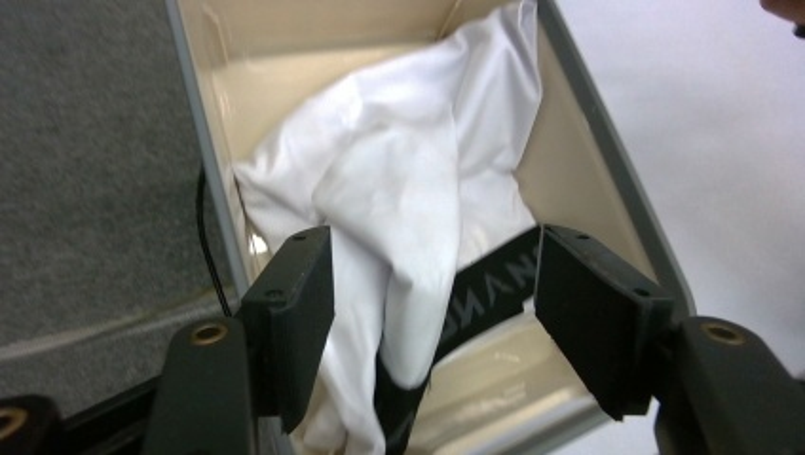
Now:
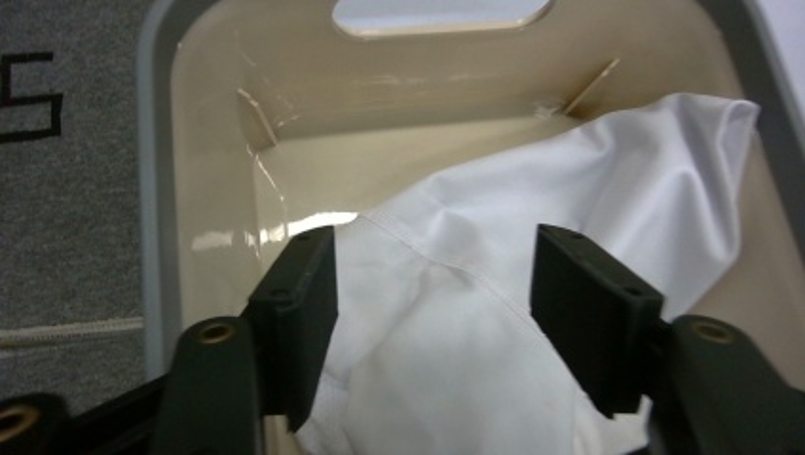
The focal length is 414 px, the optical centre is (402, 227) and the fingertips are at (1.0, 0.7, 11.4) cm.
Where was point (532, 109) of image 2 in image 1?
[415, 37]
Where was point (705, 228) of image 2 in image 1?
[523, 84]
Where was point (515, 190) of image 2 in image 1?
[409, 82]
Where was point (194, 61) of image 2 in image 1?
out of view
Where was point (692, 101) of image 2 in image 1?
[505, 7]
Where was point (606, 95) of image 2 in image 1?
[461, 20]
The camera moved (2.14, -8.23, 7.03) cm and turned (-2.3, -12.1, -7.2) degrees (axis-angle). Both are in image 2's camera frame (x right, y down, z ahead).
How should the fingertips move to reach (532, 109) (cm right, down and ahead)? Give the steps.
In image 1: (415, 37)
Lens distortion: small
With the camera's turn undone = (415, 37) rotated by (2.3, 12.1, 7.2) degrees = (532, 18)
Shift in y = 18 - 109 = -91 px
Pixels from centre = 18 - 227 = -209 px
Depth = (focal length * move down - pixels from centre * move ahead) / shift = (414 * (-8.23) - (-209) * 7.03) / (-91) = (-3407.22 - (-1469.27)) / (-91) = -1937.95 / (-91) = 21.3 cm
Right of the camera = (x - centre x) * depth / focal length = (532 - 402) * 21.3 / 414 = 6.7 cm
Down from the camera = (y - centre y) * depth / focal length = (109 - 227) * 21.3 / 414 = -6.1 cm
Offset = (right, down, depth) - fingertips = (6.7, -6.1, 21.3) - (1.0, 0.7, 11.4) = (5.7, -6.8, 9.9) cm
Is that point where the fingertips would close? no
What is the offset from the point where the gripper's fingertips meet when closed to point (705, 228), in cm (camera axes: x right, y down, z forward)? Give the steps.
In image 1: (523, 84)
Lens distortion: small
With the camera's turn undone = (523, 84) rotated by (2.3, 12.1, 7.2) degrees = (649, 74)
Shift in y = 74 - 228 = -154 px
Pixels from centre = 74 - 227 = -153 px
Depth = (focal length * move down - pixels from centre * move ahead) / shift = (414 * (-8.23) - (-153) * 7.03) / (-154) = (-3407.22 - (-1075.59)) / (-154) = -2331.63 / (-154) = 15.1 cm
Right of the camera ~ 11.2 cm
Down from the camera ~ 0.0 cm
Offset = (right, down, depth) - fingertips = (11.2, 0.0, 15.1) - (1.0, 0.7, 11.4) = (10.2, -0.7, 3.7) cm
Is that point where the fingertips would close? no
